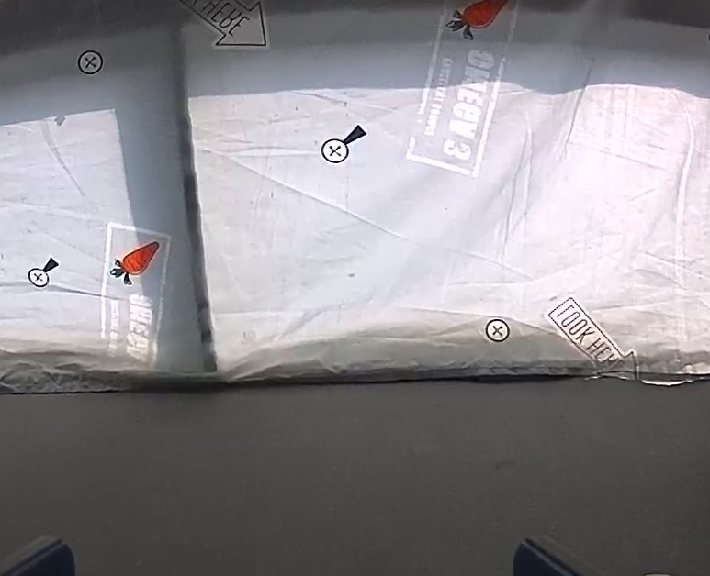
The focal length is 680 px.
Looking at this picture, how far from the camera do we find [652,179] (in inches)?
30.72

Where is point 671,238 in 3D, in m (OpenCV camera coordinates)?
(0.402, -0.071, 0.803)

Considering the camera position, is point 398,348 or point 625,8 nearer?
point 625,8

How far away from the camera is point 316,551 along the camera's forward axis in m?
0.543

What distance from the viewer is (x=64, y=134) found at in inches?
29.81

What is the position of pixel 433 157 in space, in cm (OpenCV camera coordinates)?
(9.1, -15.0, 77.0)

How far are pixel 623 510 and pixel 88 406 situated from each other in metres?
0.636

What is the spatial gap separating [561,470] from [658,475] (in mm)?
103

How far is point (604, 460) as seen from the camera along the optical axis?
2.164 feet

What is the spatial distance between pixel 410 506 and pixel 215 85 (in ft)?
1.630

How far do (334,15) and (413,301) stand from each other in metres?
0.357

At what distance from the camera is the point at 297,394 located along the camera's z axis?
82.5 cm

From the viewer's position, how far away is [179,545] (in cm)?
54.6

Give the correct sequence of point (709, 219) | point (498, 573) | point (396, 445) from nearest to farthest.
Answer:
point (498, 573), point (396, 445), point (709, 219)

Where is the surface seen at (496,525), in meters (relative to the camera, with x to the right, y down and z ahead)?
(0.128, 0.206, 0.570)

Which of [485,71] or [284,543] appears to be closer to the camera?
[284,543]

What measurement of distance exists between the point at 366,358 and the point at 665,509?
420 mm

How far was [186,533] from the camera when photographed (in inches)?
22.26

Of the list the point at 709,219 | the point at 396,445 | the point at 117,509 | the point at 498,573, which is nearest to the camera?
the point at 498,573

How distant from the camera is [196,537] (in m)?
0.562

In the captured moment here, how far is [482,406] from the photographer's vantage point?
78.4cm

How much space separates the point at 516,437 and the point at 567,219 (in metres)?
0.277

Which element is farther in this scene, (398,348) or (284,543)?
(398,348)
